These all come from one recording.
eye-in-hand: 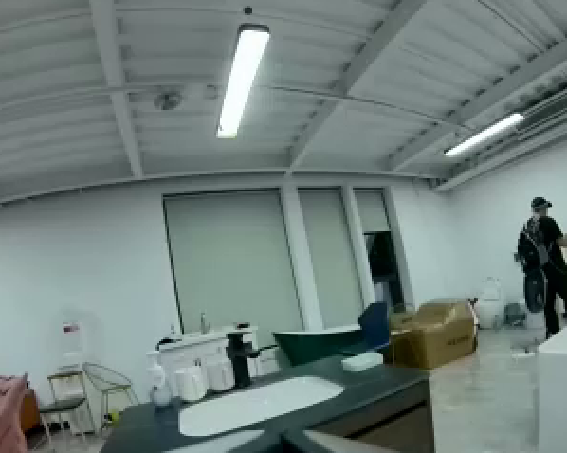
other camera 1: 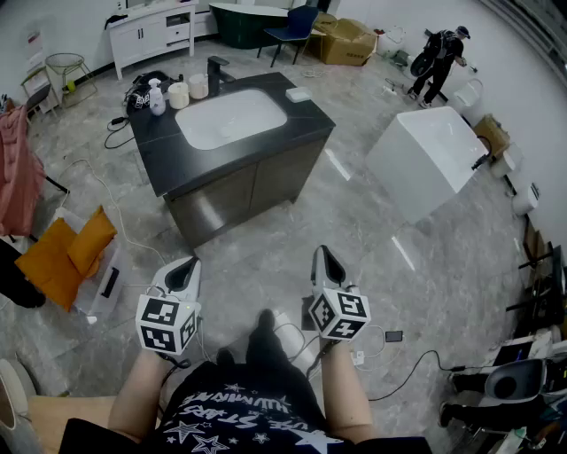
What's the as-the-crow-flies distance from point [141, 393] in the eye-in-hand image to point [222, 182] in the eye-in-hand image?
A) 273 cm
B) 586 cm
A

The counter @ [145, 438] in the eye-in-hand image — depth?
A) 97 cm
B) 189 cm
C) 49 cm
C

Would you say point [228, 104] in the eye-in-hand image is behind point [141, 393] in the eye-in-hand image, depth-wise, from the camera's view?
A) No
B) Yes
A

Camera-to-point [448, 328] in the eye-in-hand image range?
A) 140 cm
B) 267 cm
B

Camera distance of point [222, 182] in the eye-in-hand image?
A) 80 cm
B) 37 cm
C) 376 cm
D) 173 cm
C

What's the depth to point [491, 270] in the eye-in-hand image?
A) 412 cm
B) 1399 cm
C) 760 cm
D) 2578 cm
A

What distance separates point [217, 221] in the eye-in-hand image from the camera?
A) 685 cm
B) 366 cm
B

